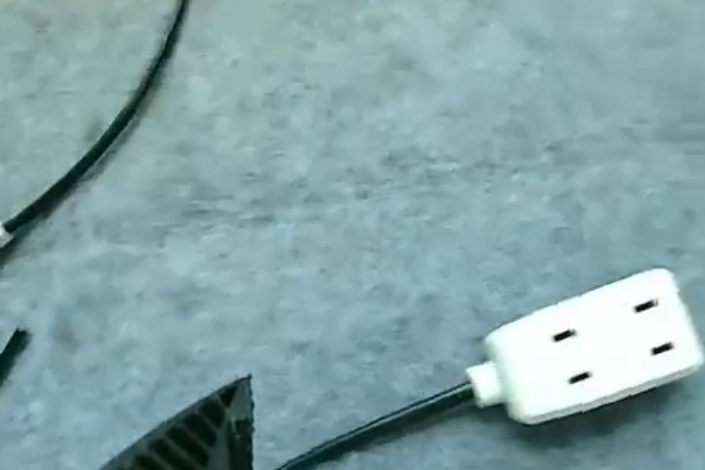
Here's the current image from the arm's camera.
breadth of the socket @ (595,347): 0.028 metres
